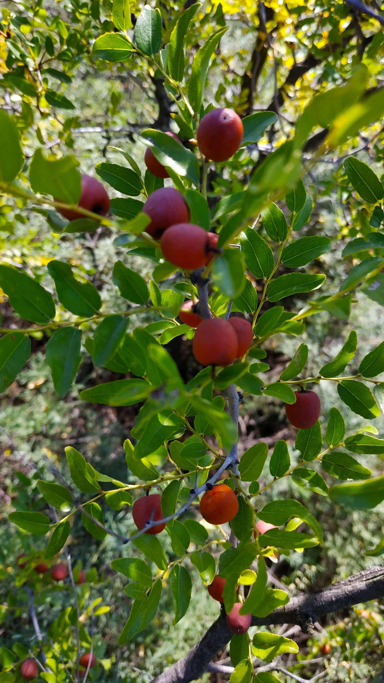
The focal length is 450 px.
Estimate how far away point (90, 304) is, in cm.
15.9
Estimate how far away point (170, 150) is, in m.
0.154
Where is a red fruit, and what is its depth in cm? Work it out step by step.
Position in the image: (219, 134)
Endpoints: (211, 160), (230, 109)
Apparent span = √((230 - 211)² + (160 - 109)²) = 54 px
True span ≈ 1.9 cm
Depth = focal length × true span / apparent span = 450 × 1.9 / 54 = 15.8 cm
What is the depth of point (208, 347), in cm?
14.2
